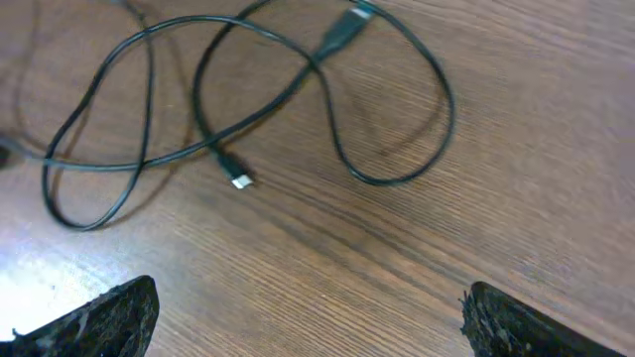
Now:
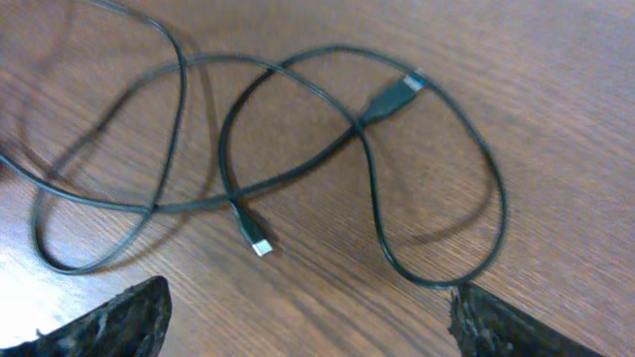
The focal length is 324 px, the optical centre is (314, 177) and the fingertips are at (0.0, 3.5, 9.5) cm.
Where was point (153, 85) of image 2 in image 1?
[125, 58]
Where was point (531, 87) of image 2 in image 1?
out of view
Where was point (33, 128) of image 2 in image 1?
[27, 115]
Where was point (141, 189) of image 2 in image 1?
[130, 150]
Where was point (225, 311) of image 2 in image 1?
[219, 240]
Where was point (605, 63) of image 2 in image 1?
out of view
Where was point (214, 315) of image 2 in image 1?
[211, 245]
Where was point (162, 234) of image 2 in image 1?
[155, 185]
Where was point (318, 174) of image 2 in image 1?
[284, 110]
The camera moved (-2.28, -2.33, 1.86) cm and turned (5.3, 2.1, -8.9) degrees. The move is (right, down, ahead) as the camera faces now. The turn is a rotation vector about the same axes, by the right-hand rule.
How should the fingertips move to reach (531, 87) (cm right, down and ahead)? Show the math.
Same point in image 1: out of view, so can't triangulate
Depth ≈ 19.6 cm
Right of the camera ≈ 13.3 cm
Down from the camera ≈ -5.5 cm
Offset = (right, down, depth) − fingertips = (13.3, -5.5, 19.6) − (0.0, 3.5, 9.5) = (13.3, -9.0, 10.1) cm
Between the fingers? no
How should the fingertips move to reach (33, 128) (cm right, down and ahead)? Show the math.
Same point in image 1: (27, 115)
Lens distortion: small
With the camera's turn undone = (27, 115) rotated by (-5.3, -2.1, 8.9) degrees = (22, 99)
Parallax in y = 99 − 128 = -29 px
Pixels from centre = 99 − 177 = -78 px
Depth = (focal length × move down − pixels from centre × move ahead) / parallax = (324 × (-2.33) − (-78) × 1.86) / (-29) = (-754.92 − (-145.08)) / (-29) = -609.84 / (-29) = 21.0 cm
Right of the camera ≈ -18.5 cm
Down from the camera ≈ -3.2 cm
Offset = (right, down, depth) − fingertips = (-18.5, -3.2, 21.0) − (0.0, 3.5, 9.5) = (-18.5, -6.7, 11.5) cm
Between the fingers? no
